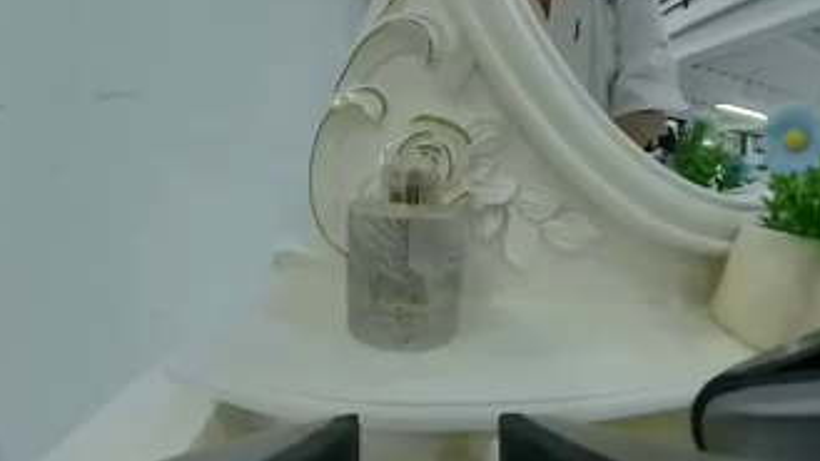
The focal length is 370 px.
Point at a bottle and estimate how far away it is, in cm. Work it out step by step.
Location: (410, 240)
Endpoints: (347, 250), (464, 250)
Size in the image = 464 - 347 = 117 px
Physical size ≈ 6.2 cm
Depth = focal length × physical size / size in the image = 370 × 6.2 / 117 = 19.6 cm
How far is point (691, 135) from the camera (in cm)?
35.8
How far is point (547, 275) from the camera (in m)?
0.28
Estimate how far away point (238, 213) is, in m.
0.31
